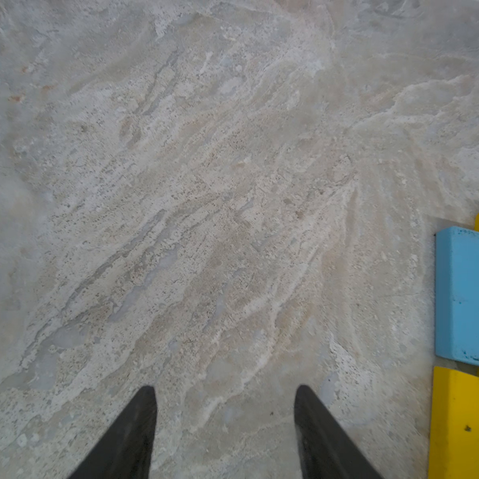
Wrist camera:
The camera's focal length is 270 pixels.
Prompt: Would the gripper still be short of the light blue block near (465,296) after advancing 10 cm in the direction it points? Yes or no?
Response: no

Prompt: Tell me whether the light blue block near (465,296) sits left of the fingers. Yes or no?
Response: no

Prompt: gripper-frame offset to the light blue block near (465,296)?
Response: right by 16.3 cm / down by 2.4 cm / forward by 8.6 cm

